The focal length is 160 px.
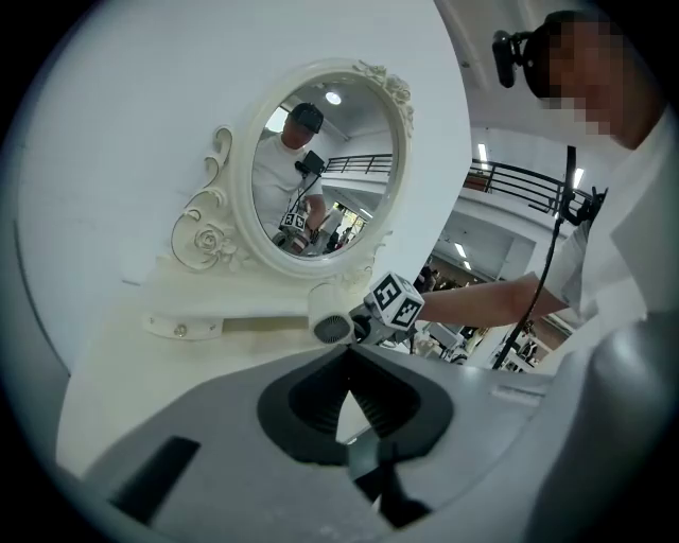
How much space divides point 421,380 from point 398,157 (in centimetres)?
67.2

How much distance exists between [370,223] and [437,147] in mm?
517

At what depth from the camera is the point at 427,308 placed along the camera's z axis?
32.6 cm

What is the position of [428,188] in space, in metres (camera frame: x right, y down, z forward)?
(0.410, -0.392, 0.673)

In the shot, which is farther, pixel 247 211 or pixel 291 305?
pixel 291 305

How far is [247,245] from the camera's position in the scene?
0.36 meters

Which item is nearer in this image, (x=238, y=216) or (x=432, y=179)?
(x=238, y=216)

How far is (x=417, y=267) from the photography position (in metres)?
1.02

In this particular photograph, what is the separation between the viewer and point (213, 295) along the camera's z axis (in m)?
0.29

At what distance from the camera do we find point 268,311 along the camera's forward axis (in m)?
0.35

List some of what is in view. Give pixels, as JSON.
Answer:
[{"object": "drawer knob", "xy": [177, 331]}, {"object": "dryer", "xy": [331, 325]}]

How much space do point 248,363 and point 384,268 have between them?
0.65m

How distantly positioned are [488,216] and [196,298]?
3440 millimetres

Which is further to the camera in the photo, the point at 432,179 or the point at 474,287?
the point at 432,179

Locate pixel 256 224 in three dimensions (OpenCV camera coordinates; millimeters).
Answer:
(-203, -106, 341)

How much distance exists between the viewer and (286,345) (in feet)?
1.31

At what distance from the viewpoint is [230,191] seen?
0.28m

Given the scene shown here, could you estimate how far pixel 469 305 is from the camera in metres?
0.28
